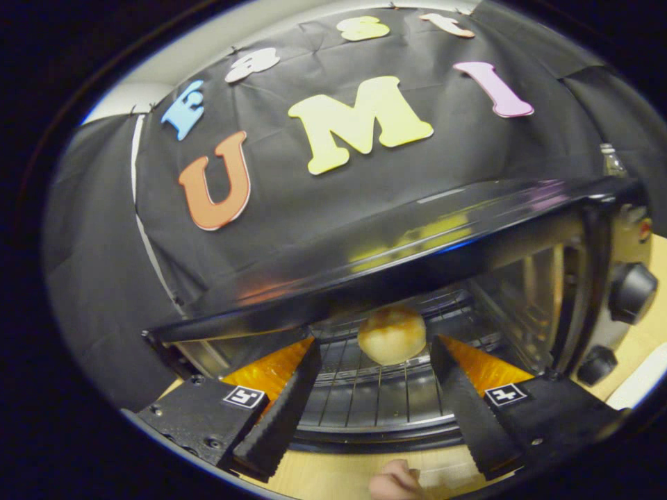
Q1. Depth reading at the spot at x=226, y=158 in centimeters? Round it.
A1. around 59 centimeters

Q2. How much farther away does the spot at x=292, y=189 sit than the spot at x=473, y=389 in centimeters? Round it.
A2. around 51 centimeters

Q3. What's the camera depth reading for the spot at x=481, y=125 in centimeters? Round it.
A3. around 40 centimeters

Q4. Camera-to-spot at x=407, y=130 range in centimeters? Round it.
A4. around 47 centimeters

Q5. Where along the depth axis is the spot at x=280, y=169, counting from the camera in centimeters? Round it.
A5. around 57 centimeters

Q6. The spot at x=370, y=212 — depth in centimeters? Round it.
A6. around 54 centimeters

